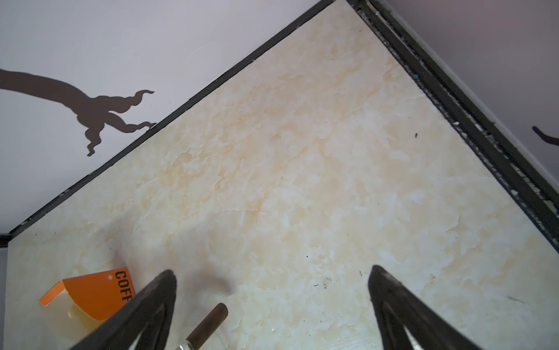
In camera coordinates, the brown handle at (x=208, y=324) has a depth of 11 inches.
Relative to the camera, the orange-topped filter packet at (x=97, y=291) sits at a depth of 14 inches.
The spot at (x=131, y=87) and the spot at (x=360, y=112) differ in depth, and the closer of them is the spot at (x=360, y=112).
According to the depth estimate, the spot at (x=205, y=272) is 14 inches from the camera.
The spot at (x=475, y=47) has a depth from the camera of 11 inches.
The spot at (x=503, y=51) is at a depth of 10 inches.
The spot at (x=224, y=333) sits 13 inches from the camera.
